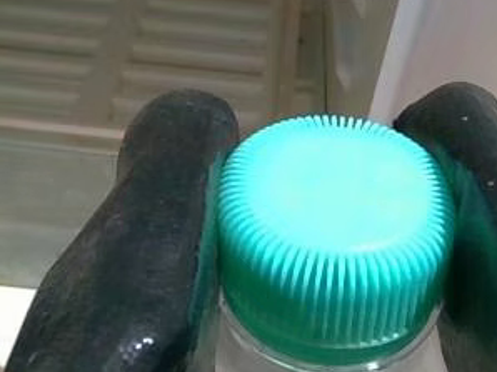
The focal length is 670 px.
### Camera-to-ribbed teal cap range? Measure in metres.
0.076

### From this photo, how wide is the ribbed teal cap? Measure in metres.
0.026

